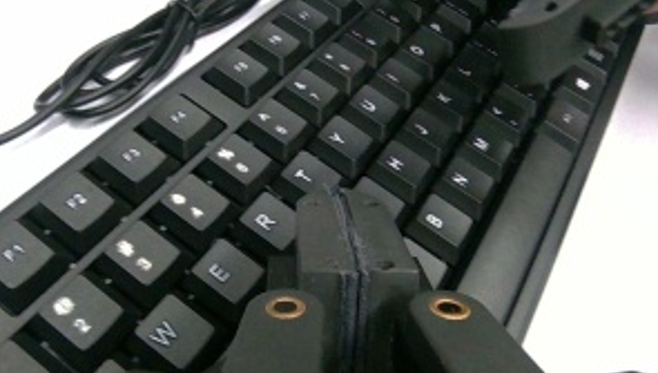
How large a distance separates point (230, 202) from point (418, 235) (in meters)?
0.054

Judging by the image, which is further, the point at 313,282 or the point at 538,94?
the point at 538,94

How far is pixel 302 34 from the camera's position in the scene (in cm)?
17.5

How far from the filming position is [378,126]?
15.9 centimetres

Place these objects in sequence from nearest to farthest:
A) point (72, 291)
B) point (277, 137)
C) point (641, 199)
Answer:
point (72, 291)
point (277, 137)
point (641, 199)

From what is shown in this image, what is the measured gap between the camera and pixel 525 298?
142 mm

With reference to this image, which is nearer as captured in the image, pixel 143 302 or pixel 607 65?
pixel 143 302

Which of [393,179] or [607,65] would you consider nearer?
[393,179]

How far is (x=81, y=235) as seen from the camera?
11.4 centimetres

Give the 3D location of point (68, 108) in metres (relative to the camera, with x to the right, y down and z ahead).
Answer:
(-0.084, -0.025, 0.150)

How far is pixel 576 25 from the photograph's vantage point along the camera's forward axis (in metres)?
0.121

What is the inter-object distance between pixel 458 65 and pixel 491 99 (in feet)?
0.059

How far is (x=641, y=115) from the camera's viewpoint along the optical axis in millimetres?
224

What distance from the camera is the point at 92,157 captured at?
13.0 cm

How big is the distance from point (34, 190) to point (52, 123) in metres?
0.042

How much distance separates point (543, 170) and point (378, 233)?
0.339 ft

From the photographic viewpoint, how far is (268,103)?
151mm

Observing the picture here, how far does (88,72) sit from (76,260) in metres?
0.069

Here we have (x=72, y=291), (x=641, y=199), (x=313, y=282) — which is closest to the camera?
(x=313, y=282)

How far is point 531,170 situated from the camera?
0.544 feet

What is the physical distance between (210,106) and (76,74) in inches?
2.23

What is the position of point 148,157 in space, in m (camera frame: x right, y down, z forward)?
(-0.050, -0.008, 0.130)

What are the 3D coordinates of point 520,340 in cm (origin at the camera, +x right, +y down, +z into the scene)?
(5.1, 4.1, 13.3)
